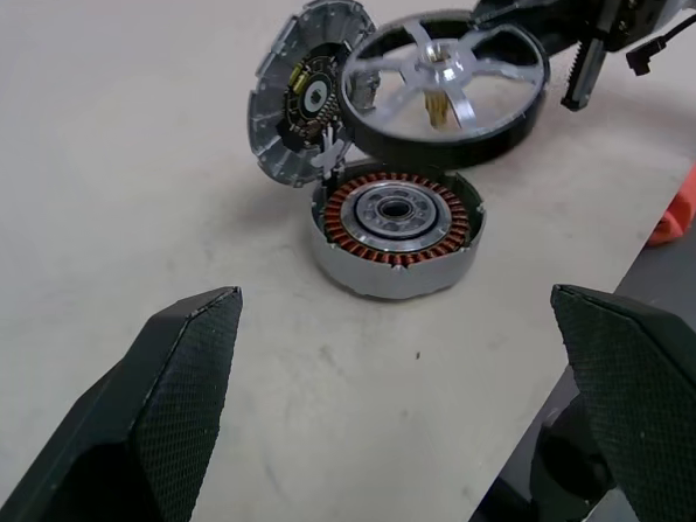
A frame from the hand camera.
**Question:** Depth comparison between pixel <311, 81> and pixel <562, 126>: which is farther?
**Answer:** I think pixel <562, 126>.

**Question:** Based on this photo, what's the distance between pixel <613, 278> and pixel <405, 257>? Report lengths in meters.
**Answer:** 0.115 m or so.

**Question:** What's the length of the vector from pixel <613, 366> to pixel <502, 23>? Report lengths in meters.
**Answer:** Just about 0.145 m.

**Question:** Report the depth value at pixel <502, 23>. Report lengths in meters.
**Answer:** Looks like 0.174 m.

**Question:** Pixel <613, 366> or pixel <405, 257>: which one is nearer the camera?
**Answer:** Closer: pixel <613, 366>

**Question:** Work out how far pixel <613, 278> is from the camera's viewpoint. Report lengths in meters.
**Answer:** Pixel <613, 278> sits about 0.242 m away.

